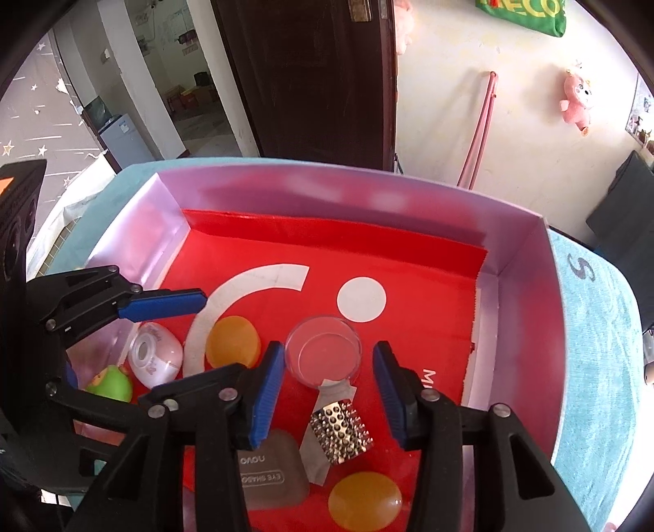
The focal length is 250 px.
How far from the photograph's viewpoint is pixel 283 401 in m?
0.14

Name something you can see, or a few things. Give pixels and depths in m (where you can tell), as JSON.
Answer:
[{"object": "clear round dish", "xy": [324, 351]}, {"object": "green toy", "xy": [111, 385]}, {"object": "grey eyeshadow case", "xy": [272, 473], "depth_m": 0.100}]

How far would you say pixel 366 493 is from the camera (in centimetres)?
9.0

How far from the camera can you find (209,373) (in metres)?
0.10

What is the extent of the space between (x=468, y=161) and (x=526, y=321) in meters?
1.03

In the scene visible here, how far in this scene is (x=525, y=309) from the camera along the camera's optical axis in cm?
10.7

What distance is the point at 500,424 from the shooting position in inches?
2.16

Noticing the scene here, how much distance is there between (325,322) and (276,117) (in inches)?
43.72

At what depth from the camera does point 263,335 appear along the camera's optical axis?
16.0 cm

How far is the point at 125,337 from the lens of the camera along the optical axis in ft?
0.57

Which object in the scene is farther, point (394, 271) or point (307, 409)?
point (394, 271)

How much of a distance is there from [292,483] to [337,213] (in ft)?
0.53

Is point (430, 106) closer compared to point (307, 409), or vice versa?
point (307, 409)

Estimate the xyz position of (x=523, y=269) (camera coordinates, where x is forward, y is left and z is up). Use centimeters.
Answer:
(11.6, -11.7, 0.9)

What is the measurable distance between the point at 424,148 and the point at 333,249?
1.07m

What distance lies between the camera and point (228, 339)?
143 millimetres

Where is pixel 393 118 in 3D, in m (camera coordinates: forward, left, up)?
(0.651, -0.207, 0.522)

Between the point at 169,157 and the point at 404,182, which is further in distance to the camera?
the point at 169,157
